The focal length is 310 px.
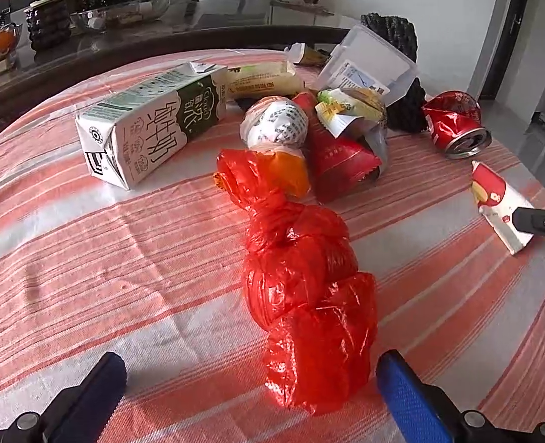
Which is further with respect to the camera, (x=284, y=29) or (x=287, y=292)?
(x=284, y=29)

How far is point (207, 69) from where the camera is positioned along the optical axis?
216 millimetres

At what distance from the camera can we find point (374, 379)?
10.9 cm

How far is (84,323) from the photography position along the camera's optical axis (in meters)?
0.11

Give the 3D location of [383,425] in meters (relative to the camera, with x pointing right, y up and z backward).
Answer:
(0.045, -0.076, -0.095)

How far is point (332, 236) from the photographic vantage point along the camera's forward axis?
120mm

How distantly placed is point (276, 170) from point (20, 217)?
166mm

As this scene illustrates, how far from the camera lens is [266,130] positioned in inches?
6.52

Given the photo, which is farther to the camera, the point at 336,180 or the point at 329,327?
the point at 336,180

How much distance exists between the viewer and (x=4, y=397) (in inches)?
3.08

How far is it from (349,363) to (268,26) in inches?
22.67

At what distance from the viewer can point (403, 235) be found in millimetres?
172

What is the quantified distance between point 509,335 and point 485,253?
6.1cm

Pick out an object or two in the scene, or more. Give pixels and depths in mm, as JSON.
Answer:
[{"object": "striped round table", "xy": [51, 262], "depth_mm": 132}, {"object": "knotted red plastic bag", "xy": [305, 298], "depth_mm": 101}, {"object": "milk carton", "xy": [151, 129], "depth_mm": 173}]

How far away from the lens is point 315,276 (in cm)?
10.5

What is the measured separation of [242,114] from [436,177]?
172 millimetres

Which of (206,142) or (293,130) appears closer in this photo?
(293,130)

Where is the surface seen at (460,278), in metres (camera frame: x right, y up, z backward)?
(0.111, -0.028, -0.154)
